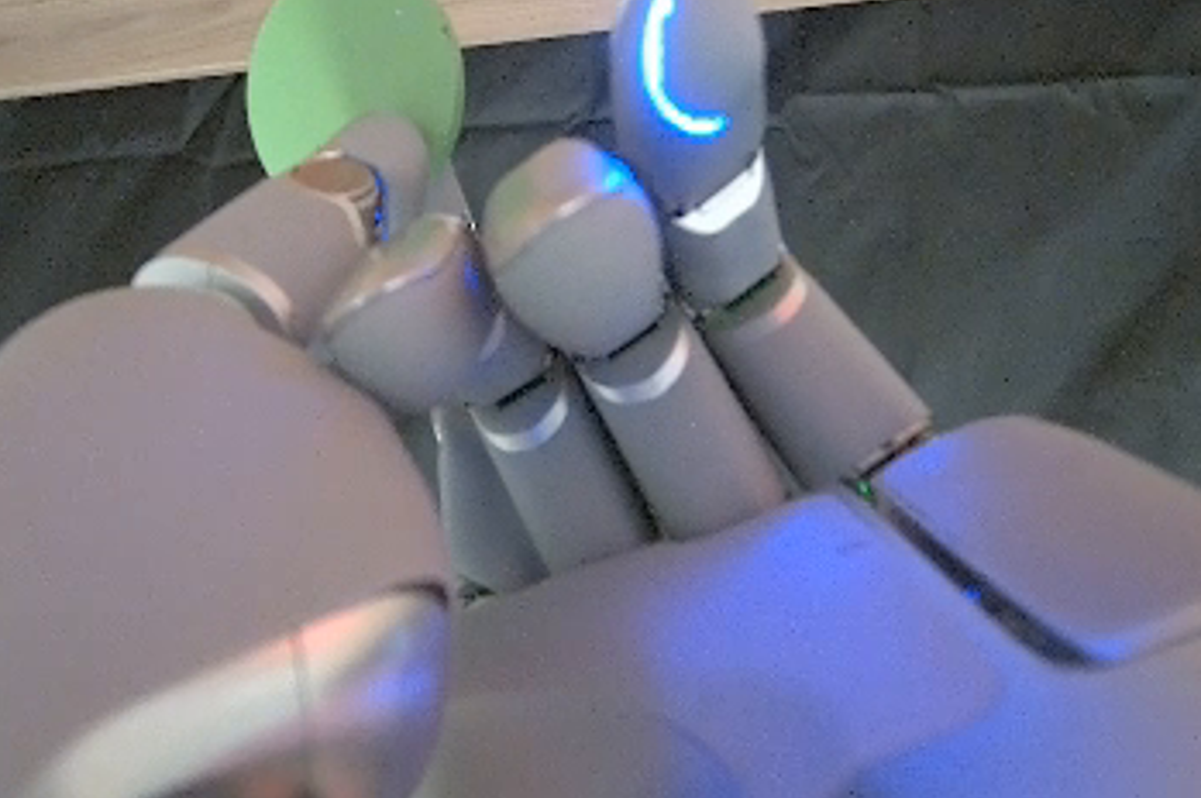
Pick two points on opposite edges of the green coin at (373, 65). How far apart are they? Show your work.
Actual size ≈ 3.8 cm
Opposite edges: (249, 65), (462, 65)
Apparent size = 462 - 249 = 213 px
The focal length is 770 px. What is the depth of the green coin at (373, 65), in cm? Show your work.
Depth = focal length · actual size / apparent size = 770 · 3.8 / 213 = 13.7 cm
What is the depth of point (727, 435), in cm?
9.2
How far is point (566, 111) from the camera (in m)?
0.541
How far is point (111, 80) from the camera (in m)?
0.562
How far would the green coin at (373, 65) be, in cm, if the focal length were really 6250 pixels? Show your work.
Depth = focal length · actual size / apparent size = 6250 · 3.8 / 213 = 111.5 cm
